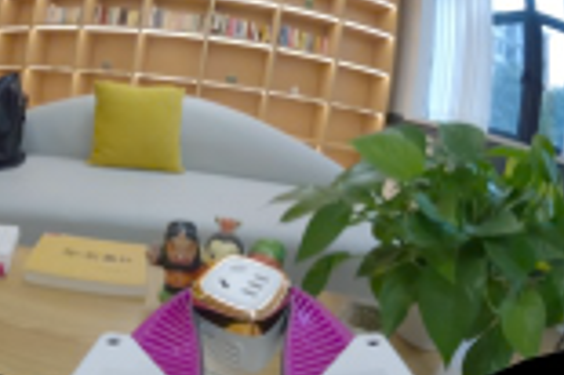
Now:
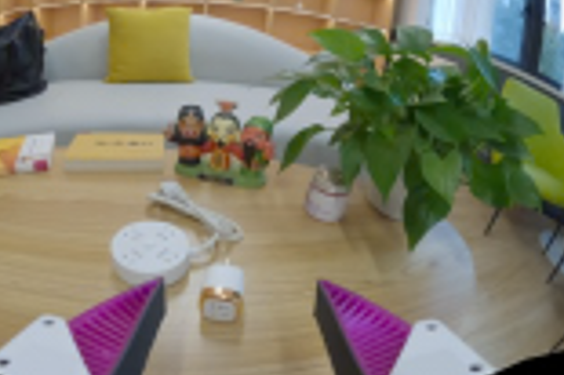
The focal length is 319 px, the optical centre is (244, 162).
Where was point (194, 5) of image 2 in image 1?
[187, 85]
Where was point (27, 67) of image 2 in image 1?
[4, 135]
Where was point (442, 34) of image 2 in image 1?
[438, 114]
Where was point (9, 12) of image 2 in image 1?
[0, 68]
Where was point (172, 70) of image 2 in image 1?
[161, 158]
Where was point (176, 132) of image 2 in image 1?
[162, 255]
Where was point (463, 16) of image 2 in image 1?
[460, 93]
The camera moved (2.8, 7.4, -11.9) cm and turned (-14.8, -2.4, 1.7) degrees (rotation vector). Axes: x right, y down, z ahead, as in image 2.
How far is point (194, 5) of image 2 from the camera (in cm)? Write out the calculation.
Match in image 1: (187, 85)
Lens distortion: too large to triangulate
Depth by eye ~ 253.1 cm
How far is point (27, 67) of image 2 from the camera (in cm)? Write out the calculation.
Match in image 1: (4, 135)
Lens distortion: too large to triangulate
Depth by eye ~ 100.3 cm
